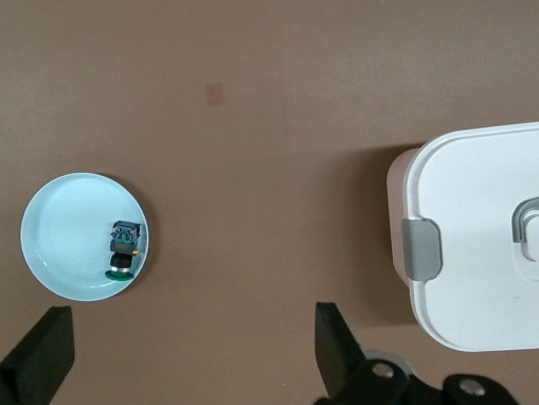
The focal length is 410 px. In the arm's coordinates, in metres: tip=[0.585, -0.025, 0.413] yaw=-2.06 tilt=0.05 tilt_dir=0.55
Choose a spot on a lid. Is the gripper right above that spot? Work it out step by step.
Lid: at (481, 188)
Where the gripper would land: (229, 182)
Error right in the picture ≈ 0.265 m
Error up in the picture ≈ 0.009 m
Picture right, in the arm's axes = (cos(yaw), sin(yaw)) = (cos(-2.06), sin(-2.06)) = (-0.470, -0.883)
Picture up, in the arm's axes = (-sin(yaw), cos(yaw)) = (0.883, -0.470)
Move = error right × picture right + error up × picture up = 0.265 × (-0.470, -0.883) + 0.009 × (0.883, -0.470) = (-0.117, -0.238) m
Goal = tip + move = (0.585, -0.025) + (-0.117, -0.238) = (0.468, -0.263) m
Distance to move = √((-0.117)² + (-0.238)²) = 0.265 m
Lined up (within 0.02 m)? 0.265 ≥ 0.02, so no
